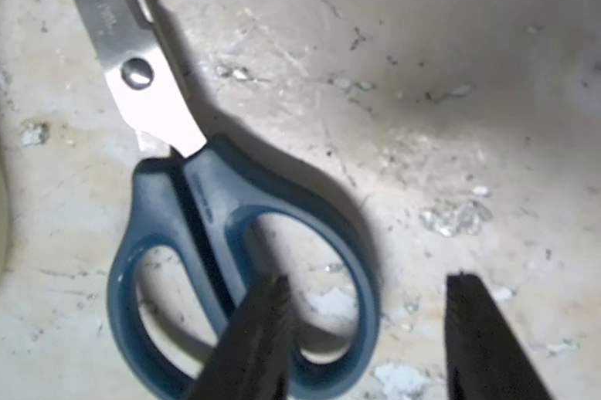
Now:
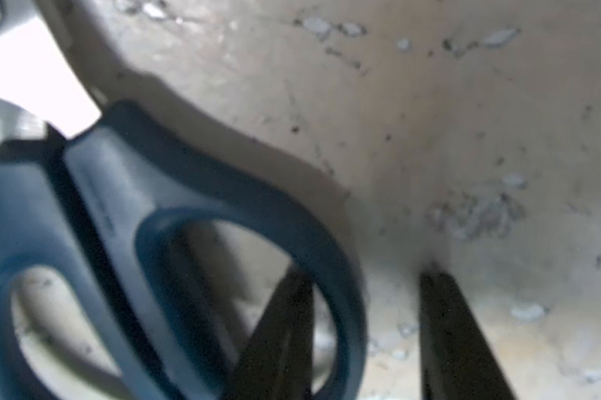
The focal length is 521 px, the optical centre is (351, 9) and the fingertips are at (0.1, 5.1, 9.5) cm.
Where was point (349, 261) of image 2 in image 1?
[368, 250]
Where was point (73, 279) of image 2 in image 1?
[182, 255]
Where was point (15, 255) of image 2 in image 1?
[147, 237]
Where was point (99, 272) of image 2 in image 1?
[200, 249]
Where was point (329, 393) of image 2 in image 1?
[354, 352]
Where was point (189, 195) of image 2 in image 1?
[262, 196]
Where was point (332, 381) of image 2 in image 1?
[353, 348]
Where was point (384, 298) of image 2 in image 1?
[393, 281]
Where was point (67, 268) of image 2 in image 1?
[179, 246]
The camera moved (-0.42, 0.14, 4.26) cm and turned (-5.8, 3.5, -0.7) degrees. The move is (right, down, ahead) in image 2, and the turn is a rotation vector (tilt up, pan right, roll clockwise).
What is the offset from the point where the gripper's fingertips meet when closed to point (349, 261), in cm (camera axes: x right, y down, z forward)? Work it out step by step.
Match in image 1: (368, 250)
Lens distortion: small
Without the rotation = (368, 250) rotated by (5.8, -3.5, 0.7) degrees = (334, 189)
Disparity in y = 189 − 261 = -72 px
Pixels from centre = 189 − 9 = 180 px
Depth = (focal length × move down − pixels from centre × move ahead) / disparity = (521 × 0.14 − 180 × 4.26) / (-72) = (72.94 − 766.8) / (-72) = -693.86 / (-72) = 9.6 cm
Right of the camera ≈ 0.0 cm
Down from the camera ≈ 4.4 cm
Offset = (right, down, depth) − fingertips = (0.0, 4.4, 9.6) − (0.1, 5.1, 9.5) = (-0.1, -0.7, 0.1) cm
Between the fingers? yes
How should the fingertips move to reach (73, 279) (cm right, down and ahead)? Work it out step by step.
Match in image 1: (182, 255)
Lens distortion: small
Without the rotation = (182, 255) rotated by (5.8, -3.5, 0.7) degrees = (151, 196)
Disparity in y = 196 − 279 = -83 px
Pixels from centre = 196 − 9 = 187 px
Depth = (focal length × move down − pixels from centre × move ahead) / disparity = (521 × 0.14 − 187 × 4.26) / (-83) = (72.94 − 796.62) / (-83) = -723.68 / (-83) = 8.7 cm
Right of the camera ≈ -4.7 cm
Down from the camera ≈ 4.2 cm
Offset = (right, down, depth) − fingertips = (-4.7, 4.2, 8.7) − (0.1, 5.1, 9.5) = (-4.8, -0.9, -0.8) cm
Between the fingers? maybe
